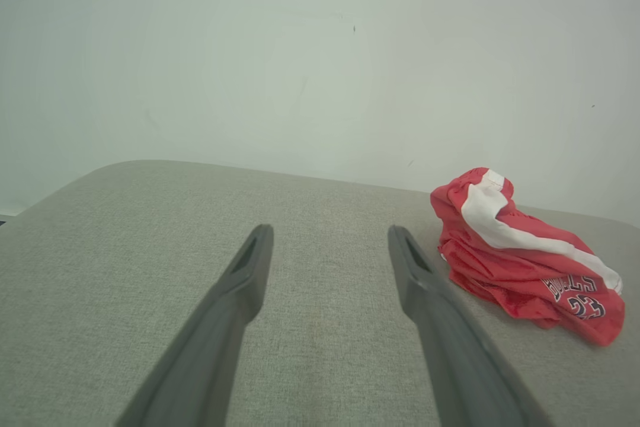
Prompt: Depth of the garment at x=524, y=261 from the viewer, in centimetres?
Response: 24.7 cm

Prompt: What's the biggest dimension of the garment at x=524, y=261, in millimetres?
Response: 205 mm

